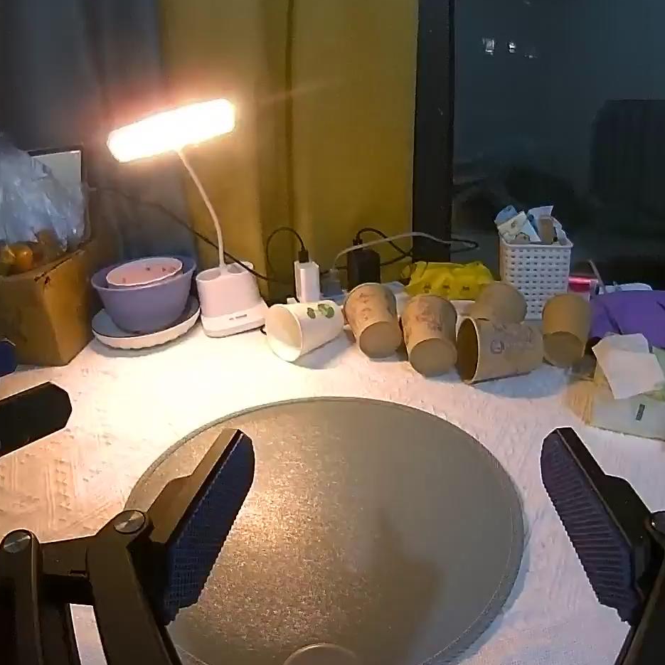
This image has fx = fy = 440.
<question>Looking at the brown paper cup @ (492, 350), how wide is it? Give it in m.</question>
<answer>0.057 metres</answer>
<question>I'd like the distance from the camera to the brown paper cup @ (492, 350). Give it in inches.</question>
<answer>17.5 inches</answer>
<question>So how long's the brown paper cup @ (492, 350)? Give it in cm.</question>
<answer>9.5 centimetres</answer>
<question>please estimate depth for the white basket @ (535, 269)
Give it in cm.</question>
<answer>59.1 centimetres</answer>
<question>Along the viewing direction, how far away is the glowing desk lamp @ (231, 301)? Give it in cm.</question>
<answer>59.8 centimetres</answer>
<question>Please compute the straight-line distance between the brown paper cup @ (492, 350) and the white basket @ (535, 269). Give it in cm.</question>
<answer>20.2 centimetres</answer>
